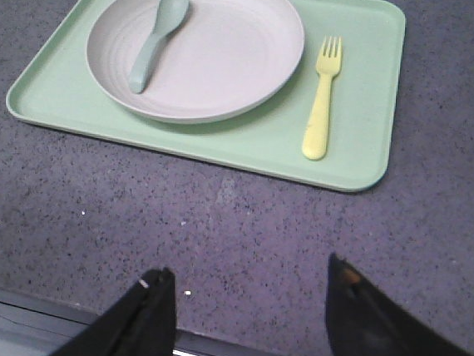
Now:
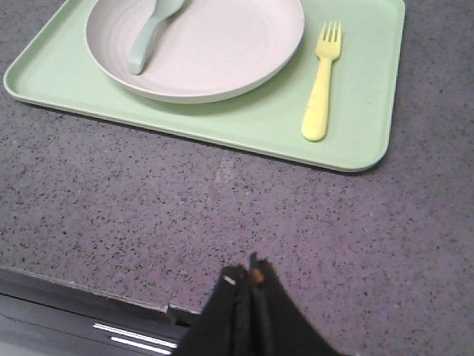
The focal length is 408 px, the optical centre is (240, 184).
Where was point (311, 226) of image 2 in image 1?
[312, 246]
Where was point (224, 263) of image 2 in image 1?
[226, 283]
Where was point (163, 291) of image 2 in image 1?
hidden
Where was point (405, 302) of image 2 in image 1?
hidden
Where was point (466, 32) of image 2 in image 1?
[466, 46]
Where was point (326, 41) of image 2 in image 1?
[326, 56]
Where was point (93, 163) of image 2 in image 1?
[96, 184]
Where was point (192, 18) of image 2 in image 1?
[192, 34]
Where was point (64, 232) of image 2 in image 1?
[69, 254]
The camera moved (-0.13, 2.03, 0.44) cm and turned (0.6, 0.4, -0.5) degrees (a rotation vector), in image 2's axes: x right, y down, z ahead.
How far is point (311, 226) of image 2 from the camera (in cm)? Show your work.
In image 1: (312, 246)
Lens distortion: small
With the camera's turn undone = (312, 246) rotated by (-0.6, -0.4, 0.5) degrees = (309, 251)
Disparity in y = 251 - 226 = 25 px
Pixels from centre = 251 - 184 = 67 px
Depth = (focal length * move down - pixels from centre * move ahead) / disparity = (408 * 2.03 - 67 * 0.44) / 25 = (828.24 - 29.48) / 25 = 798.76 / 25 = 32.0 cm
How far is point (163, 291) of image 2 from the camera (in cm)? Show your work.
In image 1: hidden, so can't triangulate
Depth by eye ~ 29.9 cm
